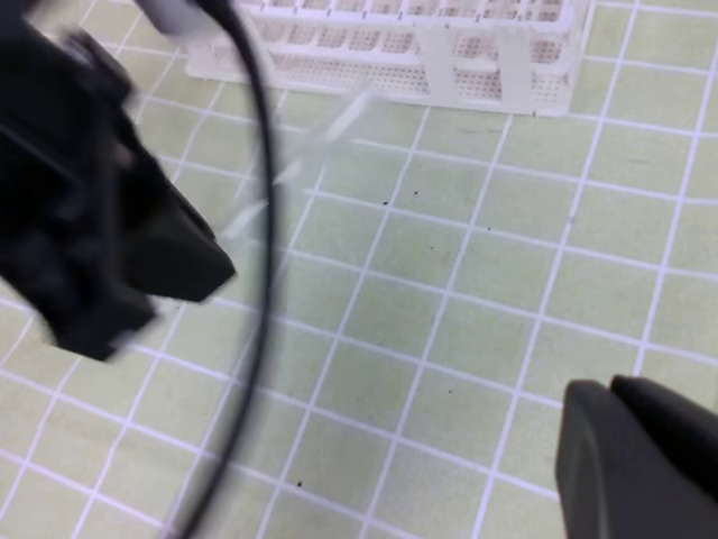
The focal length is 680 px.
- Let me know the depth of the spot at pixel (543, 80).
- 14.0 inches
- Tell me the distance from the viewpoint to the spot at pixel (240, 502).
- 13.4 inches
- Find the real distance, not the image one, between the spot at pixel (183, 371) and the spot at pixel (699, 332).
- 10.2 inches
